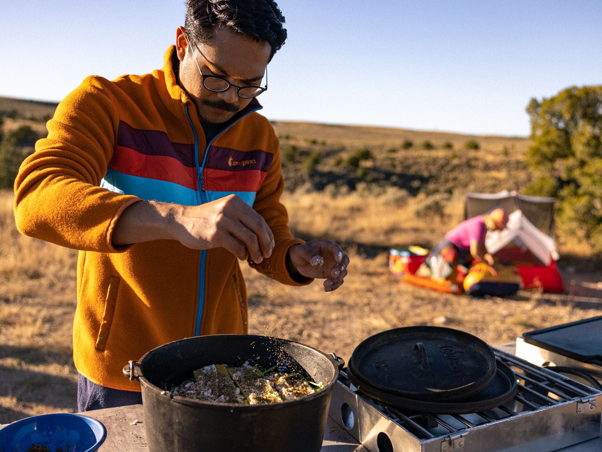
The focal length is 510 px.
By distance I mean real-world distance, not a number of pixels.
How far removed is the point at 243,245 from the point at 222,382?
0.42 m

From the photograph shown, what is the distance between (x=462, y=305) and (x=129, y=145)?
5.94 meters

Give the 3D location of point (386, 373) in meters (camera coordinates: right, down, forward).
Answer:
(0.26, 0.44, 1.53)

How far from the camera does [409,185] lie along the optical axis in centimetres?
2274

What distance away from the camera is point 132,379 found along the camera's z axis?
114 cm

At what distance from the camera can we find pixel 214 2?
1.49 m

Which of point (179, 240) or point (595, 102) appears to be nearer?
point (179, 240)

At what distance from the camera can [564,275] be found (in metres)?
8.81

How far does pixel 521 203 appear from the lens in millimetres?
9362

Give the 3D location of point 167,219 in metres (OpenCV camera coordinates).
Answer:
(-0.30, -0.02, 1.16)

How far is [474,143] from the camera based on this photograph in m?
39.1

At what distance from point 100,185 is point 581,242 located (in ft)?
33.4

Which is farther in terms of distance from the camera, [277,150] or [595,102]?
[595,102]

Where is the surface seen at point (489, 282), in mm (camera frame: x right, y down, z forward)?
(2593, 777, 6992)

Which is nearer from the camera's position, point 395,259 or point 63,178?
point 63,178

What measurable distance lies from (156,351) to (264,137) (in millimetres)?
967

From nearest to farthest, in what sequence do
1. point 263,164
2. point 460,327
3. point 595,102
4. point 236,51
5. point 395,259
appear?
1. point 236,51
2. point 263,164
3. point 460,327
4. point 395,259
5. point 595,102

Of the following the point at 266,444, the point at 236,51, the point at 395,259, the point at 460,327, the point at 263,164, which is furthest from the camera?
the point at 395,259

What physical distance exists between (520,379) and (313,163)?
73.2 feet

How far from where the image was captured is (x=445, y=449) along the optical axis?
1206mm

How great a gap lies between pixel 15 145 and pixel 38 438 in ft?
66.9

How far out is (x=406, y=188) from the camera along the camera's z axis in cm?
2238

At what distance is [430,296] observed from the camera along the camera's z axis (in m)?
7.08
